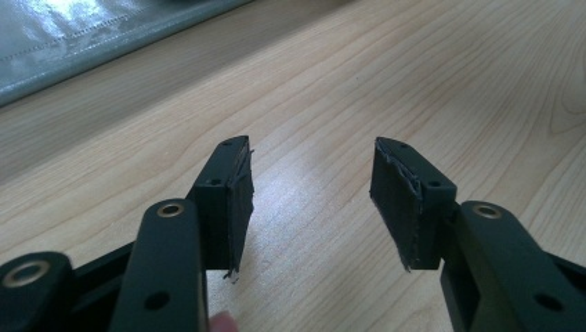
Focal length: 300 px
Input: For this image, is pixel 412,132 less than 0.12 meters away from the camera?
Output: no
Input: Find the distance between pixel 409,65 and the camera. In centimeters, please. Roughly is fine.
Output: ~20 centimeters
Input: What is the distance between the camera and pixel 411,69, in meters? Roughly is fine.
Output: ~0.20 meters
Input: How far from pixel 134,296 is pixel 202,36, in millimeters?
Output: ~180 millimeters
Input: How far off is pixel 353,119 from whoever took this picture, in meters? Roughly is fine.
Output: ~0.17 meters
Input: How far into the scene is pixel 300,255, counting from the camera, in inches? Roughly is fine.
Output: ~5 inches
